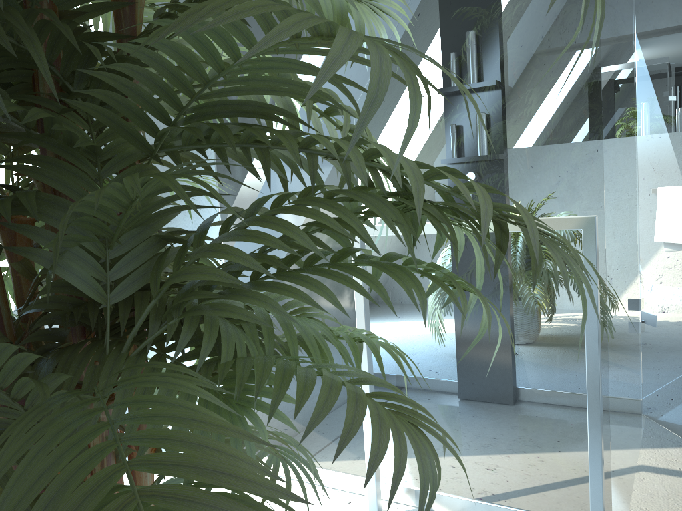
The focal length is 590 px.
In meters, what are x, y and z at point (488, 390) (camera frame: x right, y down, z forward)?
(0.40, 0.37, 1.62)

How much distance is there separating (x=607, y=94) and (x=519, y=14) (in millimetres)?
1013

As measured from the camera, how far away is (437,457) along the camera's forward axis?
0.43 m

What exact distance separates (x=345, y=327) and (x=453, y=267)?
99 centimetres

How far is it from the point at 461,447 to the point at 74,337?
134cm

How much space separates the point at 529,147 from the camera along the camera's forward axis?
1491 mm

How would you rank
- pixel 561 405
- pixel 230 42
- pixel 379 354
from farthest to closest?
pixel 561 405
pixel 379 354
pixel 230 42

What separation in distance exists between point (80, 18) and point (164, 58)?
0.22 meters

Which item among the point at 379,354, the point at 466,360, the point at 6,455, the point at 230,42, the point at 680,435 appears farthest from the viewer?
the point at 680,435

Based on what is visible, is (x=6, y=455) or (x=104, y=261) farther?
(x=104, y=261)

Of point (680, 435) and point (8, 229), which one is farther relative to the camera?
point (680, 435)

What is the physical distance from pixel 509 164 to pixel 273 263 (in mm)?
1161

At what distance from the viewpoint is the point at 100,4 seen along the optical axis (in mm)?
581

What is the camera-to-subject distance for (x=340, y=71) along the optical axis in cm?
174

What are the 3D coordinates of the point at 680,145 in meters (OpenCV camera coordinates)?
(1.15, -0.37, 2.01)

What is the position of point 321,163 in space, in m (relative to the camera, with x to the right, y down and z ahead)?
(-0.06, -0.28, 1.81)

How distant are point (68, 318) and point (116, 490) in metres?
0.20

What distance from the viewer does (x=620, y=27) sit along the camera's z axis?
88.2 inches

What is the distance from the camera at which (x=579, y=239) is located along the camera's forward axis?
1456 millimetres

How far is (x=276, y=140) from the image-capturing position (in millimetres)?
539

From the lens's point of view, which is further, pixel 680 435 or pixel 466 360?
pixel 680 435

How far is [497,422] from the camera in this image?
1.62 metres

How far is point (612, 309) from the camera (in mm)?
2370
